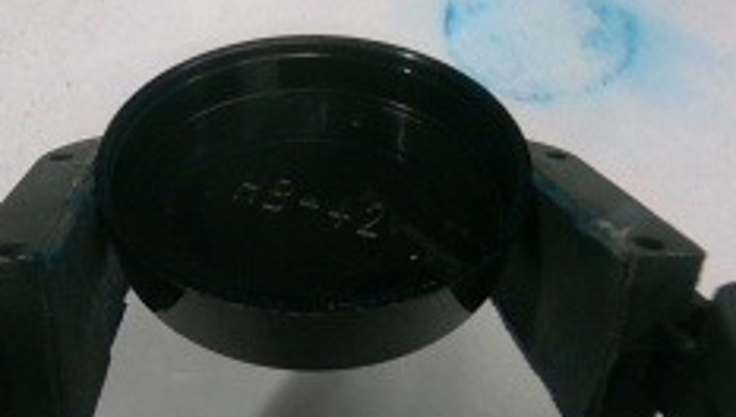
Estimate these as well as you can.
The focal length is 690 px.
The spot at pixel (620, 11) sits deeper in the scene than the spot at pixel (560, 349), by 9 cm.
In camera coordinates, the spot at pixel (314, 409) has a depth of 13 cm.
Of the spot at pixel (469, 156) and the spot at pixel (80, 279), the one farther from the camera is the spot at pixel (469, 156).
By my estimate, the spot at pixel (219, 52) is 11 cm from the camera.
